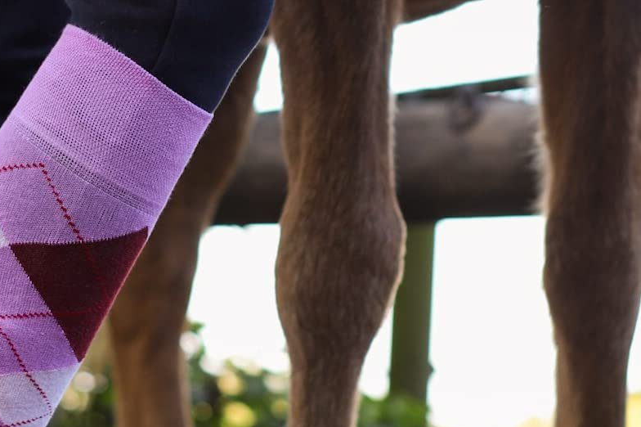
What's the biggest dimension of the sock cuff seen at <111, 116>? 0.4 feet
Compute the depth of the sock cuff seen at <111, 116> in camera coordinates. 5.0 feet
